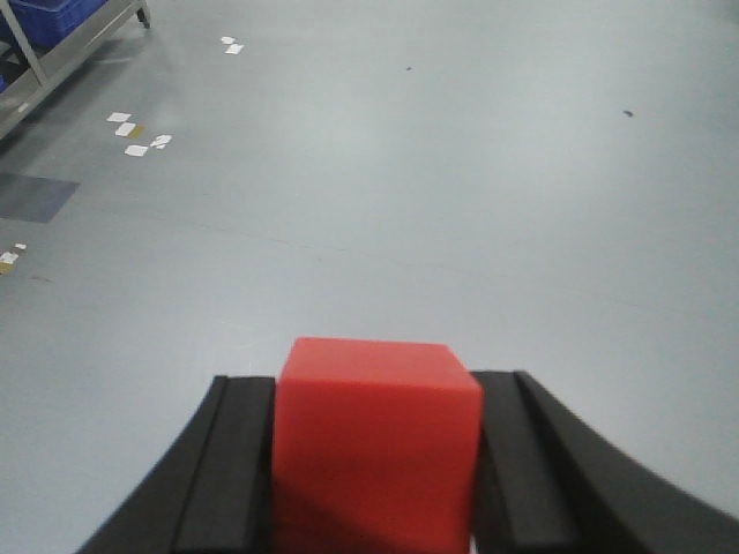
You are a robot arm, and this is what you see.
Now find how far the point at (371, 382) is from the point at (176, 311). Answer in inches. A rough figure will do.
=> Close to 47 inches.
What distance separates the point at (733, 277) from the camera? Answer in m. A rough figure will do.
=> 1.24 metres from the camera.
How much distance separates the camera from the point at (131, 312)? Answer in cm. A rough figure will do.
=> 122 centimetres from the camera.
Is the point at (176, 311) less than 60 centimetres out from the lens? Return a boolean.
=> false
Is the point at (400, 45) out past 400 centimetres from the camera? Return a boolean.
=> false
